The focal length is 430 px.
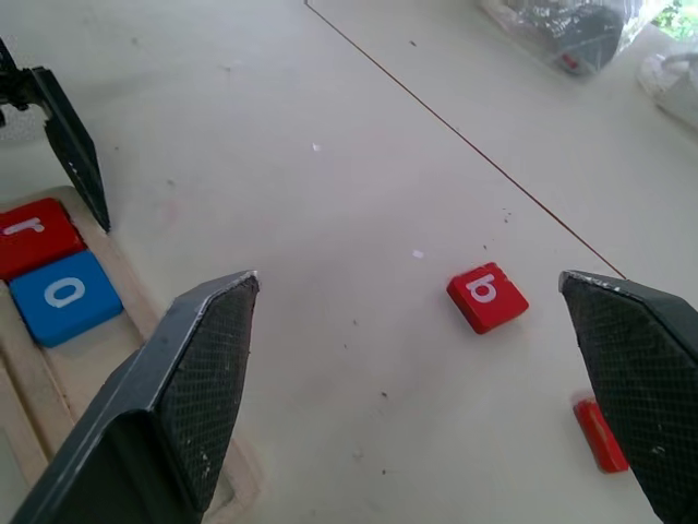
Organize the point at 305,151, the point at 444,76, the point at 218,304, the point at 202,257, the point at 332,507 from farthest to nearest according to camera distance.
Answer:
the point at 444,76
the point at 305,151
the point at 202,257
the point at 332,507
the point at 218,304

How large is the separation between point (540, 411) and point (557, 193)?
5.93 inches

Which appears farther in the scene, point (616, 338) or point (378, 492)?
point (378, 492)

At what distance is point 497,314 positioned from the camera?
0.207m

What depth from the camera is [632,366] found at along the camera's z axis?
0.249 ft

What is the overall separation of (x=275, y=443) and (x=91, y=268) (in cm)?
10.6

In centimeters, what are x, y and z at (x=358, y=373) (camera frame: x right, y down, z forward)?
(0.6, 4.8, 18.2)

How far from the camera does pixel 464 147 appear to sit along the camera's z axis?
0.286m

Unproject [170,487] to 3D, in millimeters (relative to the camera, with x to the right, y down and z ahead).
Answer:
(-26, 34, 65)

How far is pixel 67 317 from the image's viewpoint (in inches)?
6.40

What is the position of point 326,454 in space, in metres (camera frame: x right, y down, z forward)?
(-0.006, 0.073, 0.161)

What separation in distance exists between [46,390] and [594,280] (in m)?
0.173

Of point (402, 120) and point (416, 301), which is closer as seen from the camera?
point (416, 301)

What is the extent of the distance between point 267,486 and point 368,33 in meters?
0.333

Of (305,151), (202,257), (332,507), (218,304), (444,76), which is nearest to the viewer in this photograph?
(218,304)

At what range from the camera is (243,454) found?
15.5 centimetres

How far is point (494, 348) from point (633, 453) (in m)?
0.128

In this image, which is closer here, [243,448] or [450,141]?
[243,448]

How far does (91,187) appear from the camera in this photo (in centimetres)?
19.9

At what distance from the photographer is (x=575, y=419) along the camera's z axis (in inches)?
7.43

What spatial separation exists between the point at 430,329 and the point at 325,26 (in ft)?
0.866

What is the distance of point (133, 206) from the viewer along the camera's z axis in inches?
8.17

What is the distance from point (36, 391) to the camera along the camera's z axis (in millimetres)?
148
